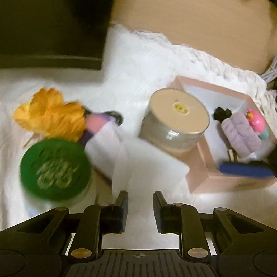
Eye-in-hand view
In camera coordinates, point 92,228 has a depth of 0.074m.
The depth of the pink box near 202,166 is 0.225m.
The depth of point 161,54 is 0.340m.
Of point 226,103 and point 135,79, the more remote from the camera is point 226,103.
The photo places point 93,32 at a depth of 0.224m.
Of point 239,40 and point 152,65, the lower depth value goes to point 152,65.
